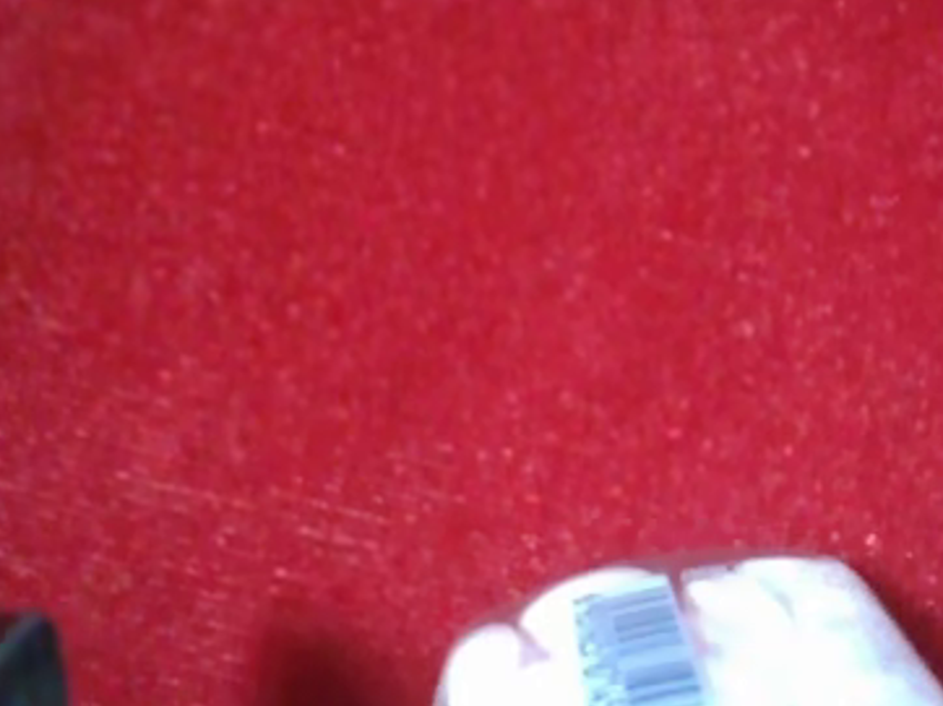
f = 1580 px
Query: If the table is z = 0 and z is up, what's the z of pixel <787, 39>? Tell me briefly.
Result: It's 0 millimeters up.
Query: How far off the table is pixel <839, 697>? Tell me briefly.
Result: Its height is 35 millimeters.
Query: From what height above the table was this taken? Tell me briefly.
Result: The camera is at 152 millimeters.
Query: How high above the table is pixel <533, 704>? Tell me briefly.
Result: It's 31 millimeters up.
